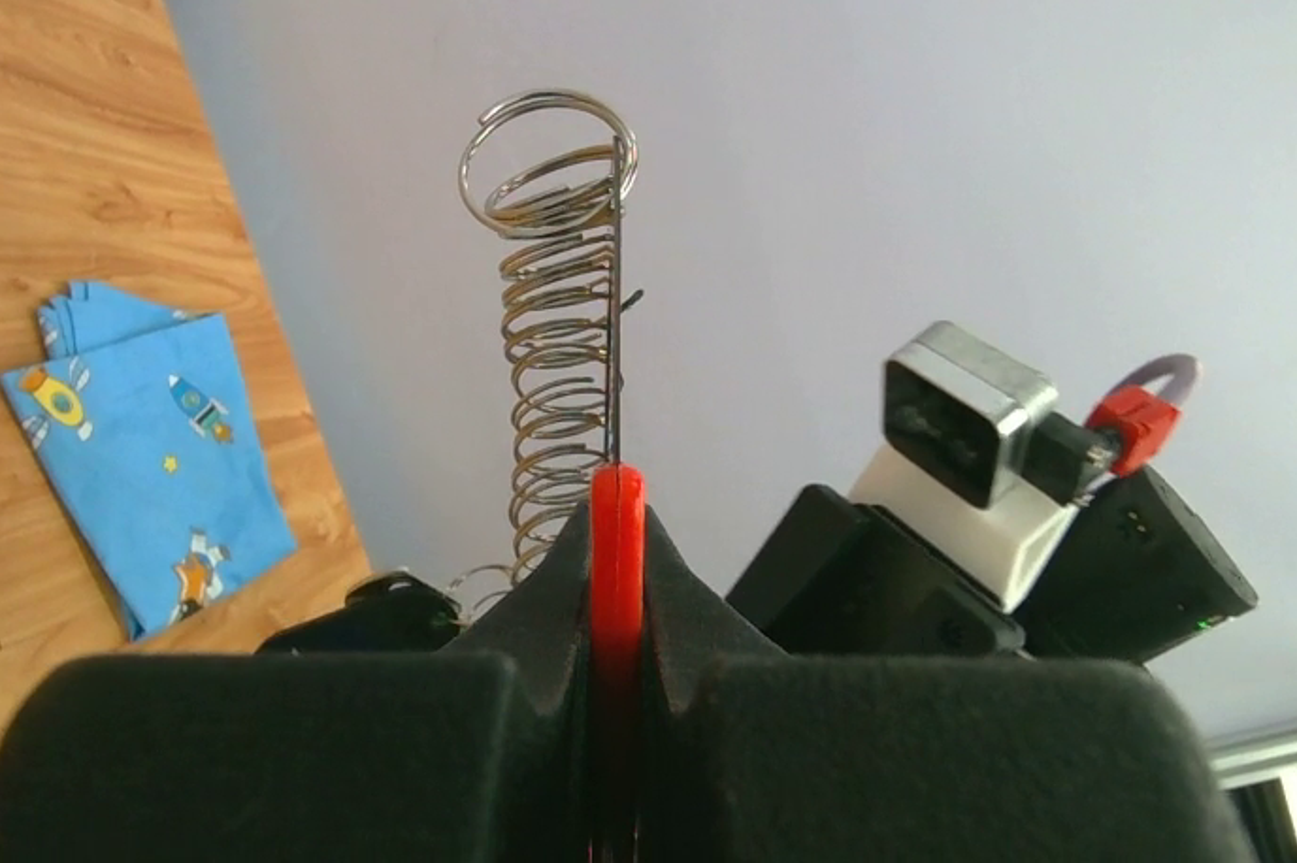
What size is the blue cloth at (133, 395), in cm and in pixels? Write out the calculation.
Physical size ≈ 20.9 cm
Edge pixels: (75, 284), (235, 589)
Apparent size = √((235 - 75)² + (589 - 284)²) = 344 px
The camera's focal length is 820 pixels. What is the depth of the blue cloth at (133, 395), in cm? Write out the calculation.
Depth = focal length × physical size / apparent size = 820 × 20.9 / 344 = 49.8 cm
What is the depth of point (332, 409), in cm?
77.5
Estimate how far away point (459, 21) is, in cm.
72.0
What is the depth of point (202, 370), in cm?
54.6
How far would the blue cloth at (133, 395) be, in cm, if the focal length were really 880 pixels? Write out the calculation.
Depth = focal length × physical size / apparent size = 880 × 20.9 / 344 = 53.5 cm
